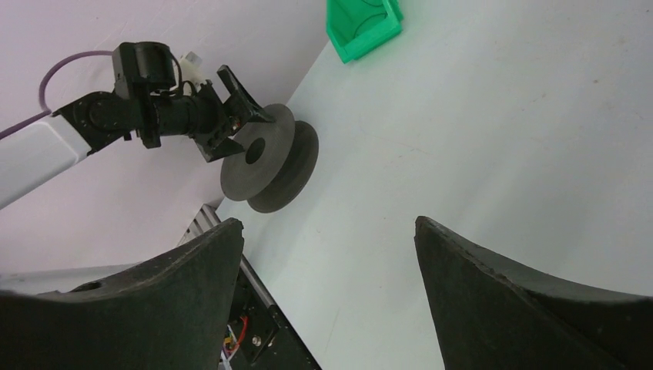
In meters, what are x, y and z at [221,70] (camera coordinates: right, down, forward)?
(-0.168, -0.181, 0.515)

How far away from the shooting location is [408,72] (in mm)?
533

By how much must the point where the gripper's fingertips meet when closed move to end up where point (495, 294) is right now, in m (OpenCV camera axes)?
(0.040, 0.008, -0.072)

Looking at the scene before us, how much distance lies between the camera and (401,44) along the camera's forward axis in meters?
0.572

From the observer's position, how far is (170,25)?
0.608 metres

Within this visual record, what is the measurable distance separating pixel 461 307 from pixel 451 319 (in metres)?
0.011

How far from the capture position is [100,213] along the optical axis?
669 mm

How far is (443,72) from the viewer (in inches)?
19.16

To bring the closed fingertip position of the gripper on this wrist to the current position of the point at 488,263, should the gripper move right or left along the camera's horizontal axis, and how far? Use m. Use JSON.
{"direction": "right", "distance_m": 0.045}

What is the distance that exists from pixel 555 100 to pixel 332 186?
1.040ft

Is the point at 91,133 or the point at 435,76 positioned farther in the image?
the point at 435,76

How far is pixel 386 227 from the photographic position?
443 millimetres

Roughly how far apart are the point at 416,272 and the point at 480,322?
12.53 inches

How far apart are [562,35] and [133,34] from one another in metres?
0.661

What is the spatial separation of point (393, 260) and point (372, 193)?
105mm

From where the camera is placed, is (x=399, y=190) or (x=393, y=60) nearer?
(x=399, y=190)

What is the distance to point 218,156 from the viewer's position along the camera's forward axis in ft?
1.897

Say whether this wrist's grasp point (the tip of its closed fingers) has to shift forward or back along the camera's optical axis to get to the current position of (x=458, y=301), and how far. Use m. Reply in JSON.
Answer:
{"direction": "back", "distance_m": 0.050}

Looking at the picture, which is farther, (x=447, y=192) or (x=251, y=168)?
(x=251, y=168)

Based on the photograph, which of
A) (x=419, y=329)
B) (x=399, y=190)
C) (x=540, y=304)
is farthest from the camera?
(x=399, y=190)

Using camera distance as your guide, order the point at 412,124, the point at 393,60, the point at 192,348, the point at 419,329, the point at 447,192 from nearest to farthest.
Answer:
the point at 192,348
the point at 419,329
the point at 447,192
the point at 412,124
the point at 393,60

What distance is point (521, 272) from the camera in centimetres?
8.5

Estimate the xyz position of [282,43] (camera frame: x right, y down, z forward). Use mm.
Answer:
(-104, -321, 741)

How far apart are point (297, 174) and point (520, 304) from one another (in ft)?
1.755

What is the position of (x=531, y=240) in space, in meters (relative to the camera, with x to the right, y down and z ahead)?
(0.202, 0.053, 0.328)

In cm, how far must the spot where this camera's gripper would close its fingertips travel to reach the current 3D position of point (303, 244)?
38.7

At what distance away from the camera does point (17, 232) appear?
1.975ft
